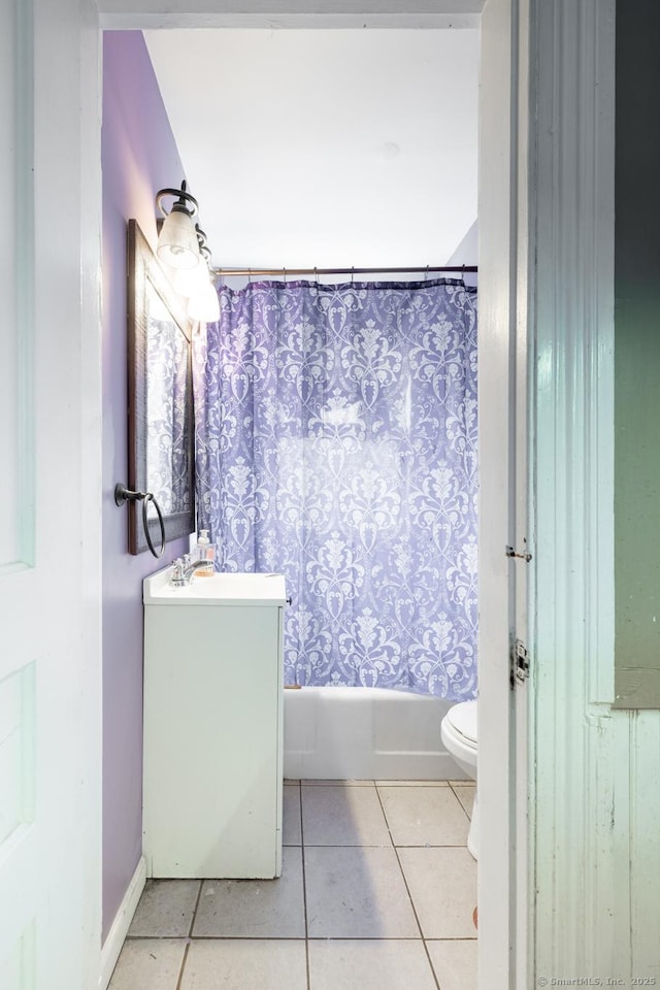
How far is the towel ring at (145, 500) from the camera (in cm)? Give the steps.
Opposite edges: (117, 483), (164, 550)
Real size ~ 21.2 cm
Apparent size = sqrt((164 - 117)**2 + (550 - 483)**2) = 82 px
Focal length ~ 530 px
Depth = focal length * real size / apparent size = 530 * 21.2 / 82 = 137.0 cm
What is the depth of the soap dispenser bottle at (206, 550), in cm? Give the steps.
Opposite edges: (207, 530), (203, 577)
Real size ~ 19.1 cm
Apparent size = sqrt((207 - 203)**2 + (577 - 530)**2) = 47 px
Depth = focal length * real size / apparent size = 530 * 19.1 / 47 = 215.4 cm
